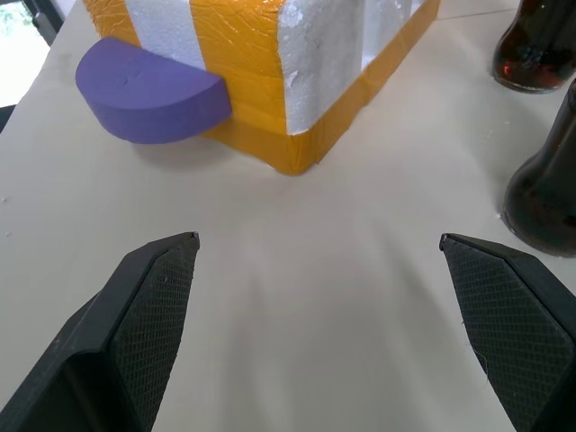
Query: For someone facing the lens head-on, which arm, right or left, could reach the purple foam handle without crossing their body?
Result: right
Query: Measured horizontally, which is nearer the right border of the photo: the purple foam handle or the cola bottle at column 535, row 56?
Result: the cola bottle
